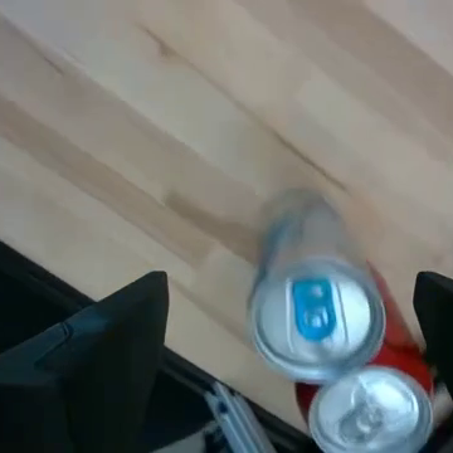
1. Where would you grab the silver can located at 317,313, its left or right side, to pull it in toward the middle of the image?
left
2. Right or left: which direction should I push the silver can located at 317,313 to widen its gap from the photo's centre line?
right
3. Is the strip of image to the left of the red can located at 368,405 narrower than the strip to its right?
no
